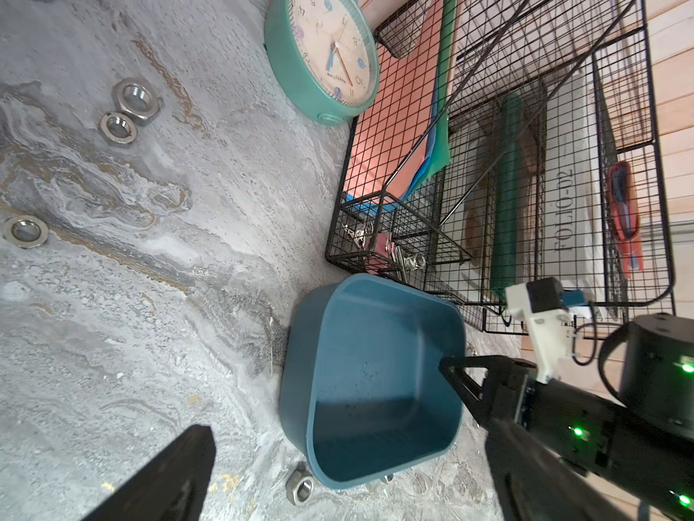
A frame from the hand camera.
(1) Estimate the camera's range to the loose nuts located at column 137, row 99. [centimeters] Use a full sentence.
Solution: The z-distance from the camera to the loose nuts located at column 137, row 99 is 20.1 cm.
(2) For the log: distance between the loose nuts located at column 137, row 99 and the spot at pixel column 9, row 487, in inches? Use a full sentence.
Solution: The distance separating the loose nuts located at column 137, row 99 and the spot at pixel column 9, row 487 is roughly 8.8 in.
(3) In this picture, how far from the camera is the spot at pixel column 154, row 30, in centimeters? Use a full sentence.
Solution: The spot at pixel column 154, row 30 lies at roughly 21.8 cm from the camera.
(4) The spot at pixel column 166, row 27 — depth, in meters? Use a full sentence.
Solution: The camera sees the spot at pixel column 166, row 27 at a depth of 0.224 m.
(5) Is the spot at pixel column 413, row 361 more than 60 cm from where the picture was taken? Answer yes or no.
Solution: no
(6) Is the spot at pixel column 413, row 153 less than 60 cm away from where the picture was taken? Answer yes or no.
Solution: yes
